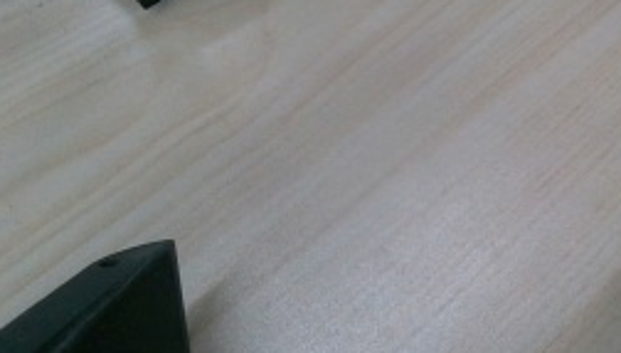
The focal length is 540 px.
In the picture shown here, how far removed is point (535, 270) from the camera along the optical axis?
0.328 ft

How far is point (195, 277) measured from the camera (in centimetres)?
10.9

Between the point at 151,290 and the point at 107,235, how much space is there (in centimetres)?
4.7

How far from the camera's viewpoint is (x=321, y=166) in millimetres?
119

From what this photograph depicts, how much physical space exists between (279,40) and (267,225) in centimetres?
5.1

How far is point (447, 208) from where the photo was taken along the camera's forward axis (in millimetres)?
110

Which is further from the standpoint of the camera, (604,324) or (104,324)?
(604,324)

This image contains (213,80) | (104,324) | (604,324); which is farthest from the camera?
(213,80)

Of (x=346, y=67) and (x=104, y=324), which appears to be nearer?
(x=104, y=324)

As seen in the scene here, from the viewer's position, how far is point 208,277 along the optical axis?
10.9 centimetres

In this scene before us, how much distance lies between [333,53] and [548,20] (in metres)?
0.056

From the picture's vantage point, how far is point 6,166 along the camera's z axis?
12.9 centimetres

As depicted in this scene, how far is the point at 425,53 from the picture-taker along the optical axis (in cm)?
13.2

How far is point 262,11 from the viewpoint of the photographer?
14.6cm

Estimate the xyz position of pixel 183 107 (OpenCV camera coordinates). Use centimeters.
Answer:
(-2.9, -1.6, 13.2)

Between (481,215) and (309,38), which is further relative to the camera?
(309,38)

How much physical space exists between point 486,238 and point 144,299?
66 mm

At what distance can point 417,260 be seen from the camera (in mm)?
105

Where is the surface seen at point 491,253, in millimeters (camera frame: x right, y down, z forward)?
(36, 15, 103)

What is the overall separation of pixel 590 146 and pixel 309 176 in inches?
2.47

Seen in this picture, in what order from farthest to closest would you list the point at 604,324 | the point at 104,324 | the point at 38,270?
the point at 38,270 → the point at 604,324 → the point at 104,324

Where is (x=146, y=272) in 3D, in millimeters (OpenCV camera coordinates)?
(-21, 13, 74)

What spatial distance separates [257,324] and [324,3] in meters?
0.086
